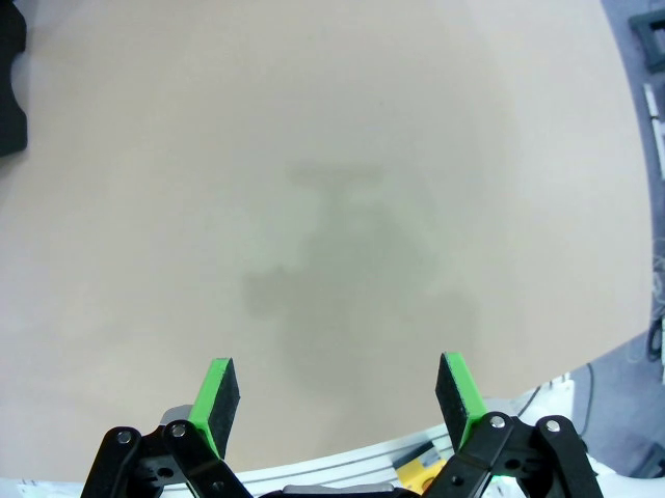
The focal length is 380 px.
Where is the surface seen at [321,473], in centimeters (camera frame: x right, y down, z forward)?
(-1.7, 33.5, 51.0)

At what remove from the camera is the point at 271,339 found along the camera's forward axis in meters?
0.340

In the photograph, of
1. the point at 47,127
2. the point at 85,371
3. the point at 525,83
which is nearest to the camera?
the point at 47,127

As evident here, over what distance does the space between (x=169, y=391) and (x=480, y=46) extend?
1.562 feet

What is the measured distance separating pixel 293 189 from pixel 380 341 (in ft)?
0.542

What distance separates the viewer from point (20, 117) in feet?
0.878

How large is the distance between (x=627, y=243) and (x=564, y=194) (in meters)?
0.138

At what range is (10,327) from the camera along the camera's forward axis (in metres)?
0.300

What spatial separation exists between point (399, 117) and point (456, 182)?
8.2 centimetres

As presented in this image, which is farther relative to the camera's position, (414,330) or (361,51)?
(414,330)

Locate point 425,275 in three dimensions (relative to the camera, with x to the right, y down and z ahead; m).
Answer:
(0.089, 0.020, 0.353)

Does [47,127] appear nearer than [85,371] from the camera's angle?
Yes

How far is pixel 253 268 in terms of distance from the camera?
33.0 centimetres

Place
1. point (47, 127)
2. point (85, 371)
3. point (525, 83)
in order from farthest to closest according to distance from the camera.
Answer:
point (525, 83), point (85, 371), point (47, 127)

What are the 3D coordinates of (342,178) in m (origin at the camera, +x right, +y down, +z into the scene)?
(0.009, -0.068, 0.332)

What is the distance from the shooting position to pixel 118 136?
11.77 inches

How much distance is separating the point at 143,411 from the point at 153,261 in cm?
15.8

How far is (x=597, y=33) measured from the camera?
0.352 metres

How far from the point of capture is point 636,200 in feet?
1.261

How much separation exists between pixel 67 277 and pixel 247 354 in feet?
0.648

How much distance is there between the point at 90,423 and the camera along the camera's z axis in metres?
0.325

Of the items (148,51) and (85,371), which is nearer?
(148,51)

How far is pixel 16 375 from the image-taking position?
0.306m
